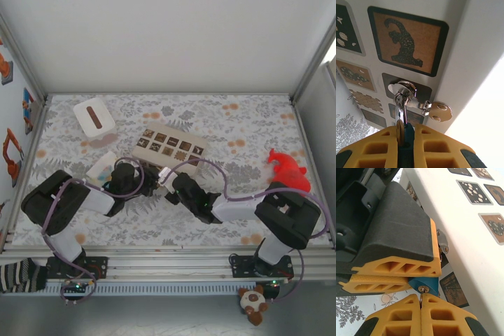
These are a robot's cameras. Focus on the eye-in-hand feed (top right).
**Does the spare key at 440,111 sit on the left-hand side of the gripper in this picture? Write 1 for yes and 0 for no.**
0

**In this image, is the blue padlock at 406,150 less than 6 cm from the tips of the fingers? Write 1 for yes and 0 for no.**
1

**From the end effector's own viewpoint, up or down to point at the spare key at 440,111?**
Up, in the camera frame.

